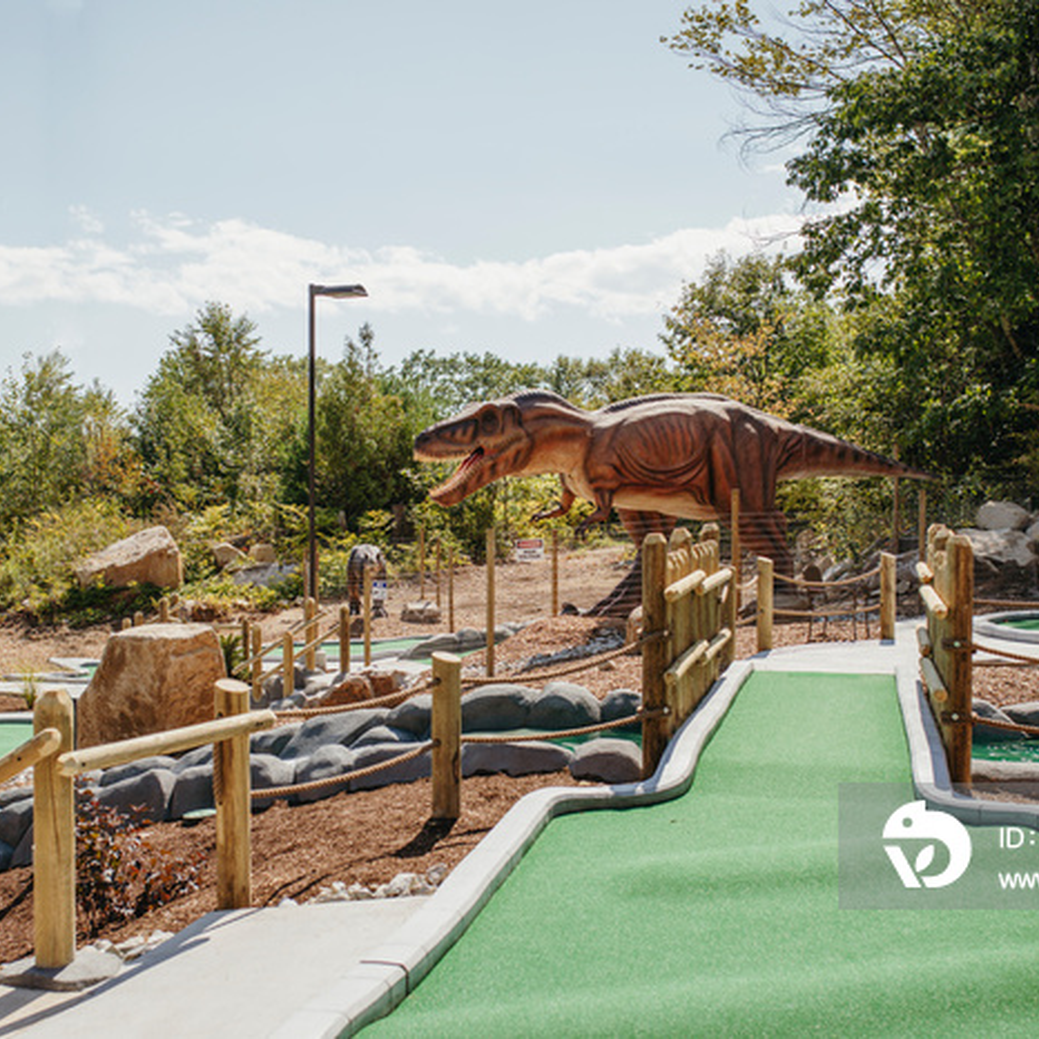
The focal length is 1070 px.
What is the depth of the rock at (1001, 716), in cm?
731.2
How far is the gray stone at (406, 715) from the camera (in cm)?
758.6
